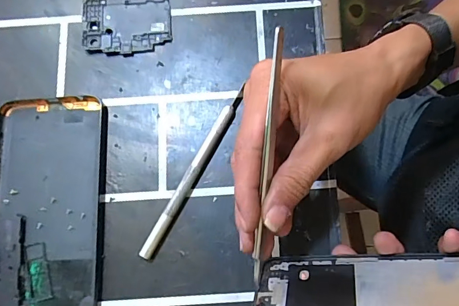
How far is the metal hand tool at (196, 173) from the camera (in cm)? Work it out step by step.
Edges: (243, 89), (143, 259)
Real span parallel to the image plane ≈ 13.7 cm
Span in pixels = √((243 - 143)² + (259 - 89)²) = 197 px
Focal length ≈ 400 px
Distance = focal length × real span / span in pixels = 400 × 13.7 / 197 = 27.8 cm
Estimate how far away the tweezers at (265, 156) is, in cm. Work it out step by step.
Edges: (280, 26), (256, 288)
Real span parallel to the image plane ≈ 14.2 cm
Span in pixels = √((280 - 256)² + (288 - 26)²) = 263 px
Distance = focal length × real span / span in pixels = 400 × 14.2 / 263 = 21.6 cm
